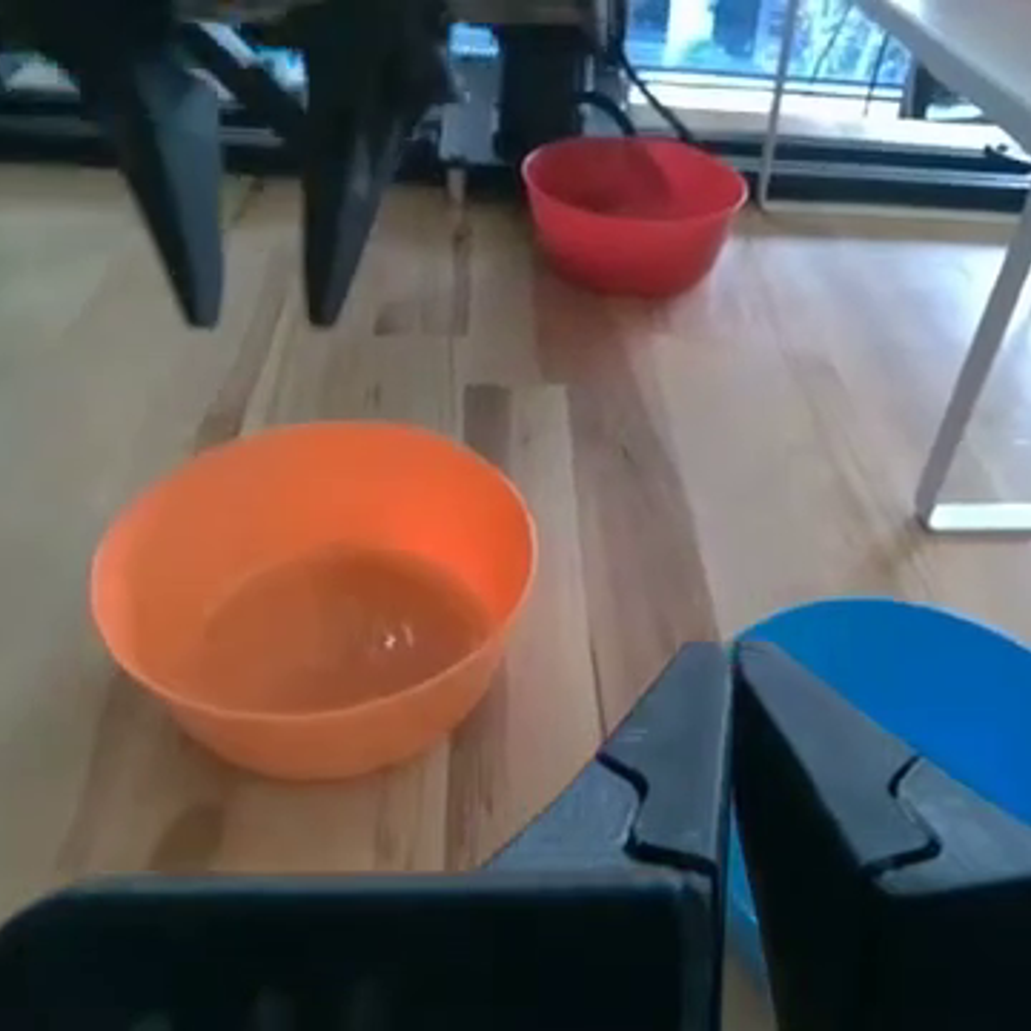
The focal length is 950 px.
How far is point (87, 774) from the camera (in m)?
0.258
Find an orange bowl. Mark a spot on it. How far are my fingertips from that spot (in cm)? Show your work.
Where the fingertips would meet: pixel (742, 687), depth ≈ 10.9 cm
Orange bowl: pixel (316, 568), depth ≈ 32.1 cm
Forward = object depth - fingertip depth = 32.1 - 10.9 = 21.2 cm
Right of the fingertips ≈ -12.3 cm
Down from the fingertips ≈ -0.4 cm
Distance = √(forward² + right² + down²) = √(21.2² + (-12.3)² + (-0.4)²) = 24.5 cm
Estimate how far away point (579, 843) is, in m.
0.063
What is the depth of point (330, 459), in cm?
31.3
